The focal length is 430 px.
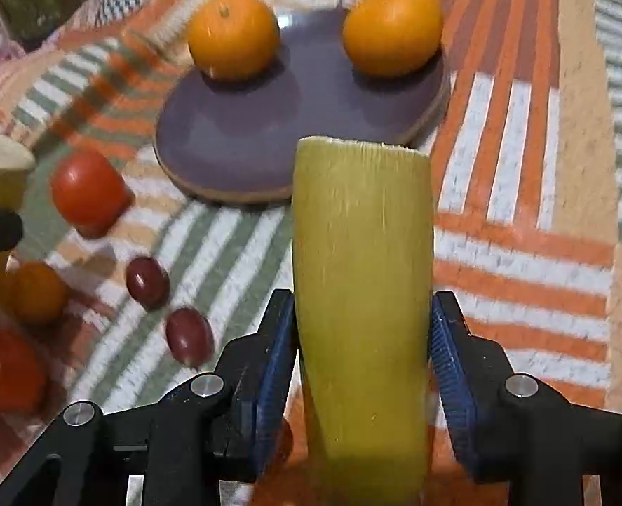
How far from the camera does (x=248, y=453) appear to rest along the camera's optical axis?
0.236ft

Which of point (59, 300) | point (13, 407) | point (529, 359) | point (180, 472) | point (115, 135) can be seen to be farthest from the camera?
point (115, 135)

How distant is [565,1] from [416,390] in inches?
13.69

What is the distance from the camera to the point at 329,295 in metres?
0.101

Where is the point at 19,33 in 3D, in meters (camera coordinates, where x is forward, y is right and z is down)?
(1.244, -1.172, -0.789)

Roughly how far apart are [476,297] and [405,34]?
150mm

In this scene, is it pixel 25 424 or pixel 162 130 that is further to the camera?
pixel 162 130

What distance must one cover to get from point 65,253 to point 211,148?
0.383 feet

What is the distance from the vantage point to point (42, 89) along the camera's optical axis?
13.97 inches

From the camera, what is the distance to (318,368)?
107 millimetres

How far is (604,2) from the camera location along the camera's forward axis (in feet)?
0.876

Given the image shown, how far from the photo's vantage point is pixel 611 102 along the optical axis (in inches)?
8.07

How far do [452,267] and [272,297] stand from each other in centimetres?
9.5

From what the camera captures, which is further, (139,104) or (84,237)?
(139,104)

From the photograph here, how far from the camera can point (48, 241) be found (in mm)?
255

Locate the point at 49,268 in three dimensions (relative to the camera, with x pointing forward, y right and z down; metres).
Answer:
(0.213, -0.148, 0.013)

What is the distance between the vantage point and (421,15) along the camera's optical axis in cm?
21.6

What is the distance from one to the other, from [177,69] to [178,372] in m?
0.276

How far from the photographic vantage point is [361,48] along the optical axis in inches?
9.13

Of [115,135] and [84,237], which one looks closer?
[84,237]

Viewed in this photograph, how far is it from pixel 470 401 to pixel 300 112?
0.219 meters

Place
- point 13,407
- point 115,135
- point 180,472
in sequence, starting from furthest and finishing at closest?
1. point 115,135
2. point 13,407
3. point 180,472

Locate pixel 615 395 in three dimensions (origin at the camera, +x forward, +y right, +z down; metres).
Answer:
(0.126, 0.110, 0.057)
